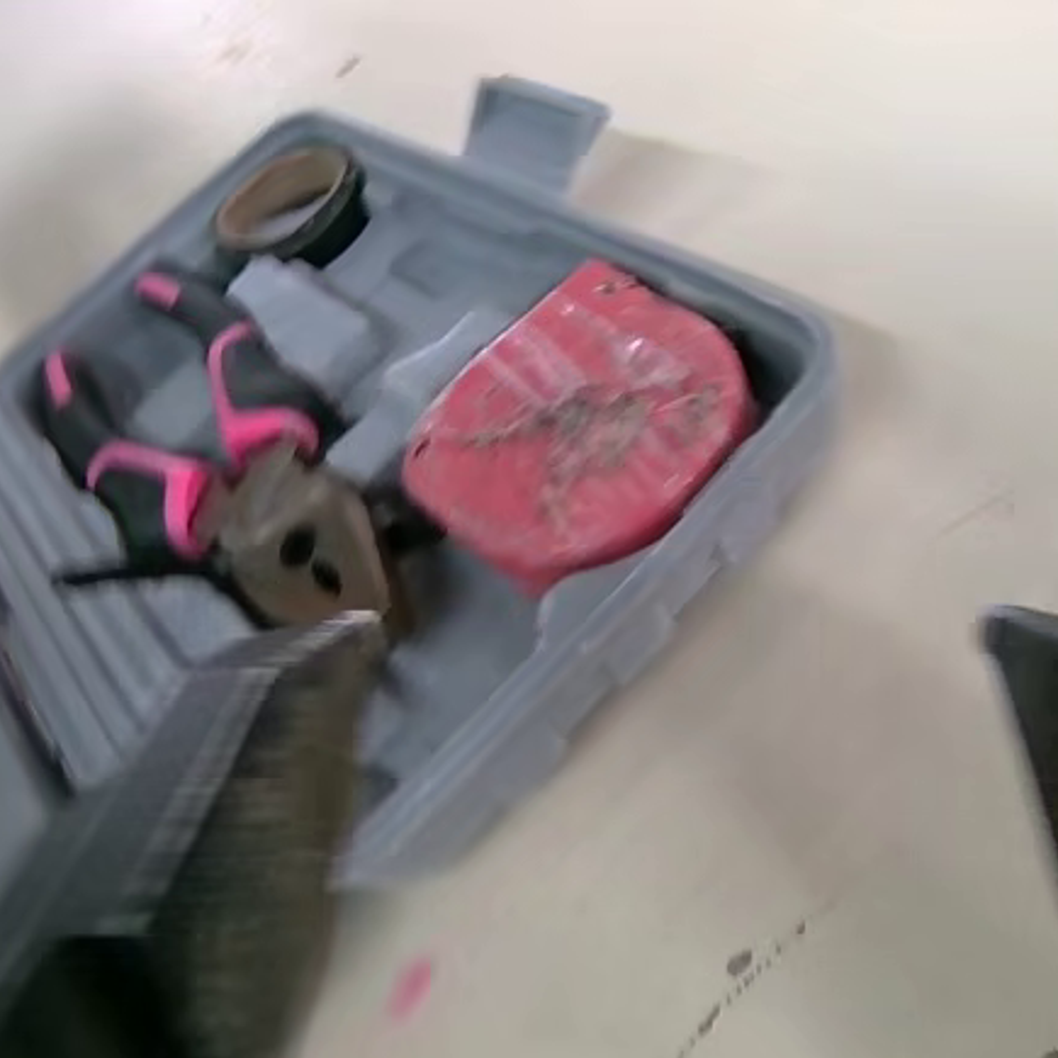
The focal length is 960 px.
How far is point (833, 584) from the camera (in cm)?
16.3
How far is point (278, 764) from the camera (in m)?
0.07
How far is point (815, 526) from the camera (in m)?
0.17
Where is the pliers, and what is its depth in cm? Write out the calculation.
Location: (263, 521)
Edge pixels: (120, 577), (317, 392)
Apparent size = √((317 - 120)² + (577 - 392)²) = 270 px
Actual size ≈ 5.6 cm
Distance from the camera = focal length × actual size / apparent size = 960 × 5.6 / 270 = 19.9 cm
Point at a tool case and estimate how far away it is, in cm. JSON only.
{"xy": [144, 679], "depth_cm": 18.1}
